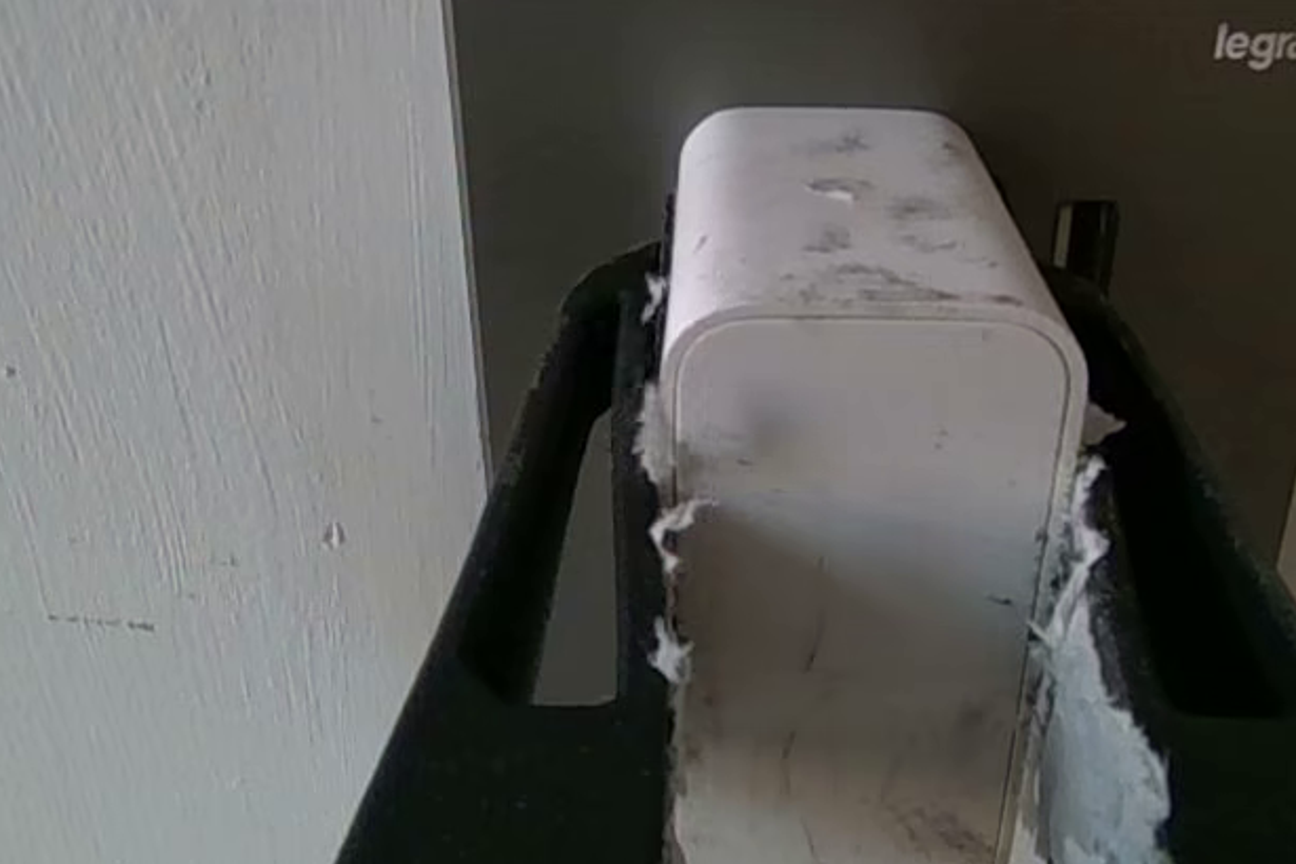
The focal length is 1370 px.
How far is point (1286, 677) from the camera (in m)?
0.081
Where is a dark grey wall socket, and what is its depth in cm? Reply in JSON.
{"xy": [546, 127], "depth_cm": 12.9}
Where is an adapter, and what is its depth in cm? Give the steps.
Position in the image: (867, 506)
Edges: (655, 485), (1041, 539)
Apparent size = √((1041 - 655)² + (539 - 485)²) = 390 px
Actual size ≈ 2.8 cm
Depth = focal length · actual size / apparent size = 1370 · 2.8 / 390 = 9.8 cm
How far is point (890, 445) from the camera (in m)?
0.096
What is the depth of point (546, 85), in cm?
12.7
